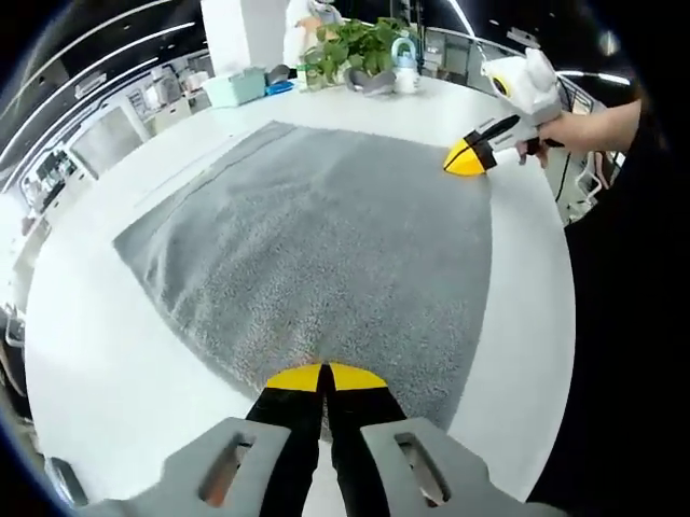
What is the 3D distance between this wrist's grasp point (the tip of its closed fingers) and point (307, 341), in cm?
1.5

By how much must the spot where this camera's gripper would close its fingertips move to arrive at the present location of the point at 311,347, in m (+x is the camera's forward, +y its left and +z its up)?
(0.005, 0.011, -0.001)

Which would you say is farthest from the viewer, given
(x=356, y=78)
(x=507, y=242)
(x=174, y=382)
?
(x=356, y=78)

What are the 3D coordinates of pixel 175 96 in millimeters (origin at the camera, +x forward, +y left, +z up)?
(1867, 2123, 2204)

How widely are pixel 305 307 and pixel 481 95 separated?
1504 millimetres

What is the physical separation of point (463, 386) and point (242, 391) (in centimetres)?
13.3

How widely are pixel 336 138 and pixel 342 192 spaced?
148 mm

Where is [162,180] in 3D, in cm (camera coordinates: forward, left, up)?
(30.0, 30.3, 14.3)

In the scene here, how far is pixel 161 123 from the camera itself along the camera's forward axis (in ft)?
5.016

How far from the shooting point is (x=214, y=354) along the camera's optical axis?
125 millimetres

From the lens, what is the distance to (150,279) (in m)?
0.168

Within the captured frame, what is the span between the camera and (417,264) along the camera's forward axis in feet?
0.533

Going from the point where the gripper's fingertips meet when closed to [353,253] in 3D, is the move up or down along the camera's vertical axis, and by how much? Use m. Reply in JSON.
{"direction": "up", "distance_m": 0.056}

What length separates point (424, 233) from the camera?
0.181 meters

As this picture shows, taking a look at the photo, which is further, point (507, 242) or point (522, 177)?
point (522, 177)

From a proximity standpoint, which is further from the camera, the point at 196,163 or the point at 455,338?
the point at 196,163

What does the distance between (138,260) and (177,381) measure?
0.514 ft

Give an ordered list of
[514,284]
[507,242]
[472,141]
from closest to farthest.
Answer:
[514,284], [507,242], [472,141]

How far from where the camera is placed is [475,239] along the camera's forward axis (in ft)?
0.575

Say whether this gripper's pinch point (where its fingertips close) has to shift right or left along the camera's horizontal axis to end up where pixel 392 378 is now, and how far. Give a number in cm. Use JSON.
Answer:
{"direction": "right", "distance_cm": 3.6}

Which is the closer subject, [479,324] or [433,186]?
[479,324]

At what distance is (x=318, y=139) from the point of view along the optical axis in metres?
0.313

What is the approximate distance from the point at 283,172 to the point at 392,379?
23.9cm

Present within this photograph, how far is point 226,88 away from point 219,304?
30.58 inches

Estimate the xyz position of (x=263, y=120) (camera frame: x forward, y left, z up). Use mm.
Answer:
(422, 157, 315)

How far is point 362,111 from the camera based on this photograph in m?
0.413

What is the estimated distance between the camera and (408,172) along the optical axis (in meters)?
0.240
